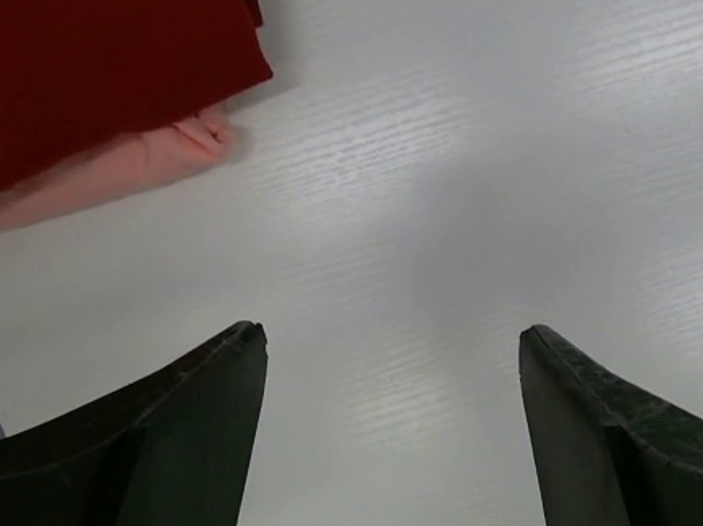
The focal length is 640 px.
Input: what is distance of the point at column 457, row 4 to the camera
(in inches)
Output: It's roughly 11.1 inches from the lens.
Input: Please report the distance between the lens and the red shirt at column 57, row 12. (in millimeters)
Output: Somewhere near 246 millimeters.
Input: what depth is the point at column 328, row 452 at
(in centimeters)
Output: The point at column 328, row 452 sits about 32.0 centimeters away.
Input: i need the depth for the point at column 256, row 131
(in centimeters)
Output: The point at column 256, row 131 sits about 30.4 centimeters away.
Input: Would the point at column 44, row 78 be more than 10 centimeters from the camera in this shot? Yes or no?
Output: yes
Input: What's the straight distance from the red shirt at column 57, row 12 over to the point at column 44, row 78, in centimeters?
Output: 2.5 centimeters
